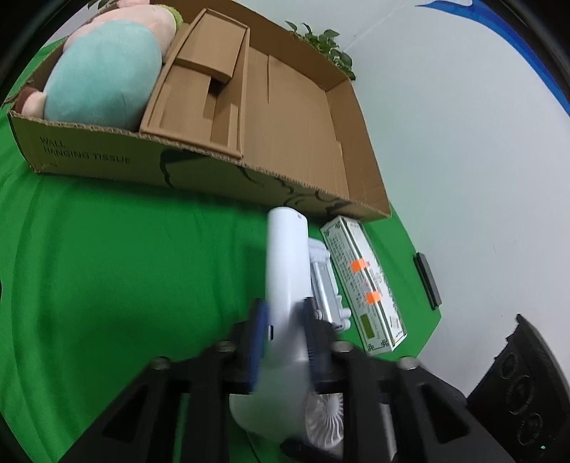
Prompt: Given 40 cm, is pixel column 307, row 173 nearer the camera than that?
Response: yes

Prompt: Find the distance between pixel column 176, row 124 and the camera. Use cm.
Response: 14.5

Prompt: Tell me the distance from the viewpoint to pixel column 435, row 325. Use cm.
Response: 44.8

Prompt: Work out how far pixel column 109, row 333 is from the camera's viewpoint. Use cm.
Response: 9.3

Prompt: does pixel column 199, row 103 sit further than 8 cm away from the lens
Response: yes

